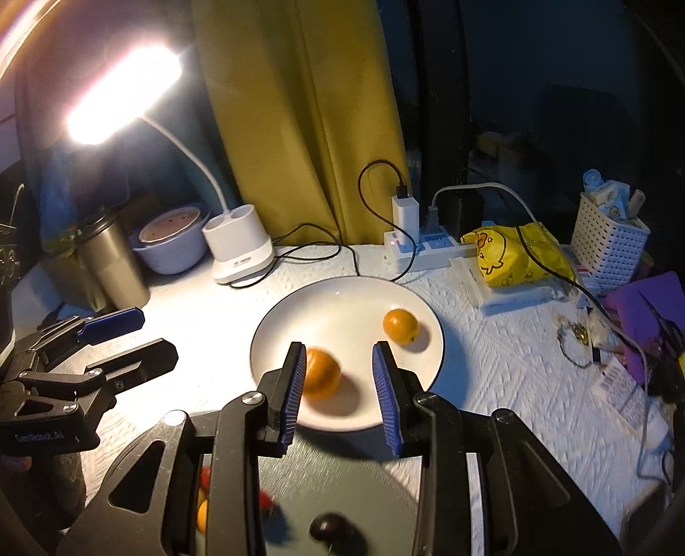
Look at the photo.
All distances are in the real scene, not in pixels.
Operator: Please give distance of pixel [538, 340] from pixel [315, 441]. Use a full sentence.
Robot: Pixel [315, 441] lies at a distance from pixel [538, 340] of about 24.2 cm.
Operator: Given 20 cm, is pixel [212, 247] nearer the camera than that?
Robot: no
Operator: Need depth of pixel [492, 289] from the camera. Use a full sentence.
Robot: From the lens, pixel [492, 289] is about 26.5 cm away.
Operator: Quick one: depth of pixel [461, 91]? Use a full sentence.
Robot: The distance from the camera to pixel [461, 91] is 27.6 cm.
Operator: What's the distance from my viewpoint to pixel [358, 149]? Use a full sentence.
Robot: Seen from the camera, pixel [358, 149] lies at a depth of 31.0 cm.
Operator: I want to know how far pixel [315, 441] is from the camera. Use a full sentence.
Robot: The picture puts pixel [315, 441] at a depth of 18.2 cm.
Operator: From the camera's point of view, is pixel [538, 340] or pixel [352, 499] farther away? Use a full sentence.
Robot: Comparing how far pixel [352, 499] and pixel [538, 340] are from the camera, the farther is pixel [538, 340].
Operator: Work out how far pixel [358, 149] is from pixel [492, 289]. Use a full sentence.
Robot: The Euclidean distance from pixel [358, 149] to pixel [492, 289] measures 23.8 cm.
